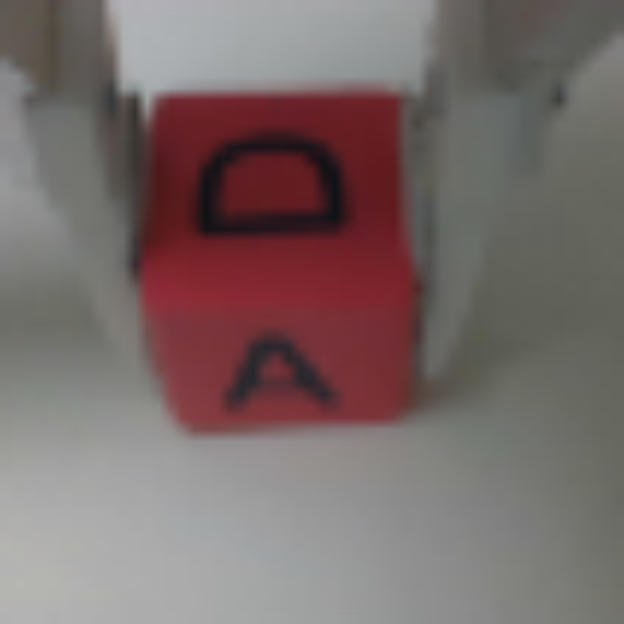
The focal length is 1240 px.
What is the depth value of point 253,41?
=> 21.7cm.
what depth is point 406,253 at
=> 16.7cm.
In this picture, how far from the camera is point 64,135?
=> 14.8cm.
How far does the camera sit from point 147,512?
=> 17.6cm.
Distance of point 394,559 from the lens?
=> 16.9cm.
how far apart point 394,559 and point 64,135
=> 7.2cm.
